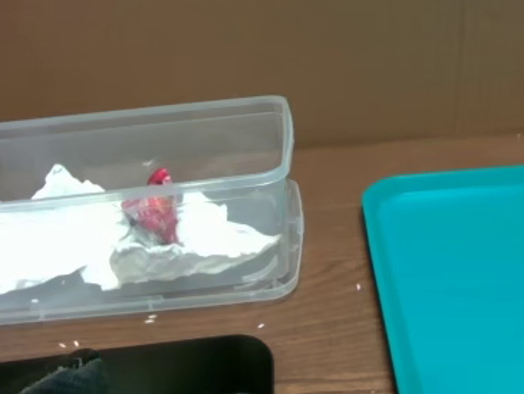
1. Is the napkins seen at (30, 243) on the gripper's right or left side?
left
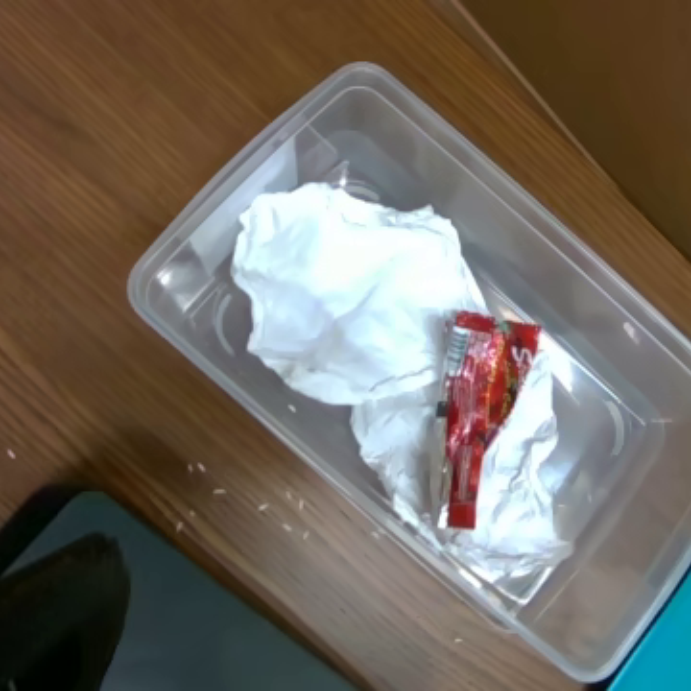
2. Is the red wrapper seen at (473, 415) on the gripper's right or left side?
right
